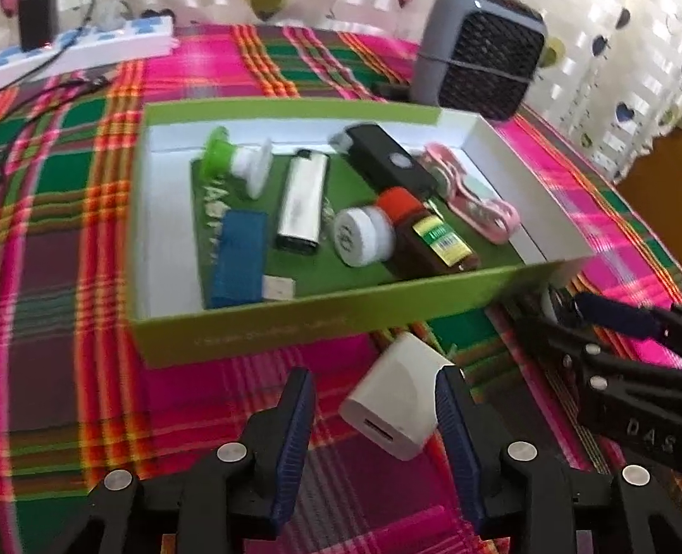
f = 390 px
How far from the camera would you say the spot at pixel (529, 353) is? 0.183 m
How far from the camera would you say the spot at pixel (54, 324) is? 0.137 m
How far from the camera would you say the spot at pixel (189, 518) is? 0.058 m
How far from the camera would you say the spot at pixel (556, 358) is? 0.154 m
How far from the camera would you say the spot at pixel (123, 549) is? 0.048 m
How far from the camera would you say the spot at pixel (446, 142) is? 0.287 m
